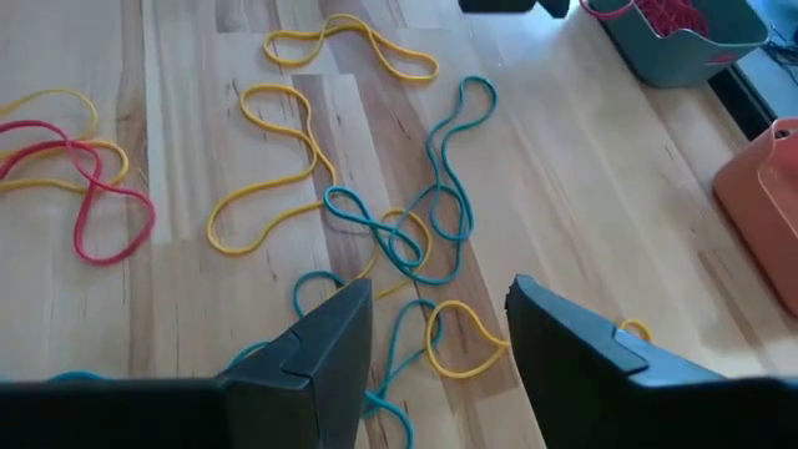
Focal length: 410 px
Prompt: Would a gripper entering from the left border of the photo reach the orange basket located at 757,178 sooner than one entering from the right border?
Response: no

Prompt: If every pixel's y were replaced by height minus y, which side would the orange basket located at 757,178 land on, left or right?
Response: right

